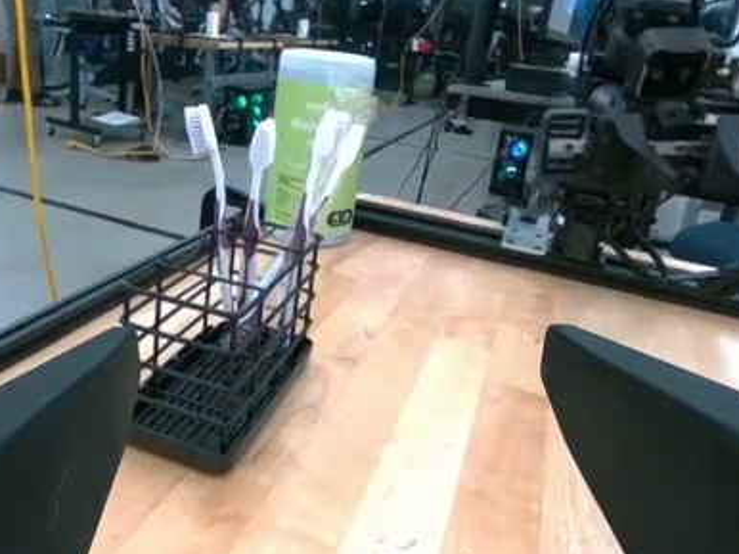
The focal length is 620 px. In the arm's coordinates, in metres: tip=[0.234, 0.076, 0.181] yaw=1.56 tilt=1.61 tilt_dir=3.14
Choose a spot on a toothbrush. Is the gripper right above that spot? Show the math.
Toothbrush: at (201, 127)
Spot straight below the gripper: below the image
Offset right in the image: about -0.061 m
Offset up in the image: about 0.284 m
Image right, in the arm's axes = (cos(yaw), sin(yaw)) = (cos(1.56), sin(1.56)) = (0.011, 1.000)
Image up, in the arm's axes = (-sin(yaw), cos(yaw)) = (-1.000, 0.011)
Move = offset right * image right + offset up * image up = -0.061 * (0.011, 1.000) + 0.284 * (-1.000, 0.011) = (-0.285, -0.058) m
Target = tip + move = (0.234, 0.076) + (-0.285, -0.058) = (-0.051, 0.018) m
Length of the move = sqrt((-0.285)^2 + (-0.058)^2) = 0.291 m
Lined up (within 0.02 m)? 0.291 >= 0.02, so no
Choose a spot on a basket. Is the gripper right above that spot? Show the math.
Basket: at (192, 372)
Spot straight below the gripper: below the image
Offset right in the image: about -0.057 m
Offset up in the image: about 0.276 m
Image right, in the arm's axes = (cos(yaw), sin(yaw)) = (cos(1.56), sin(1.56)) = (0.011, 1.000)
Image up, in the arm's axes = (-sin(yaw), cos(yaw)) = (-1.000, 0.011)
Move = offset right * image right + offset up * image up = -0.057 * (0.011, 1.000) + 0.276 * (-1.000, 0.011) = (-0.277, -0.054) m
Target = tip + move = (0.234, 0.076) + (-0.277, -0.054) = (-0.043, 0.022) m
Length of the move = sqrt((-0.277)^2 + (-0.054)^2) = 0.282 m
Lined up (within 0.02 m)? 0.282 >= 0.02, so no
